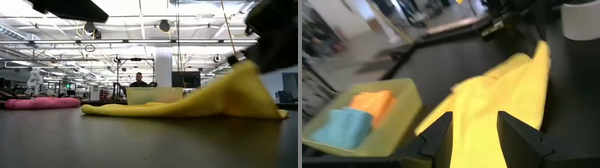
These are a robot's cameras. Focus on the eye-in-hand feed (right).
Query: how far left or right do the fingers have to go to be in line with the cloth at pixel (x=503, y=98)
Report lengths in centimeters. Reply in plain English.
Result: The lateral move that lines the hand up with the cloth at pixel (x=503, y=98) is 6.7 centimeters right.
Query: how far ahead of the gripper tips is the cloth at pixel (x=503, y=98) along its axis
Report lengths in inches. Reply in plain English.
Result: Only counting the approach direction, the cloth at pixel (x=503, y=98) is forward of the fingertip plane by 7.8 inches.
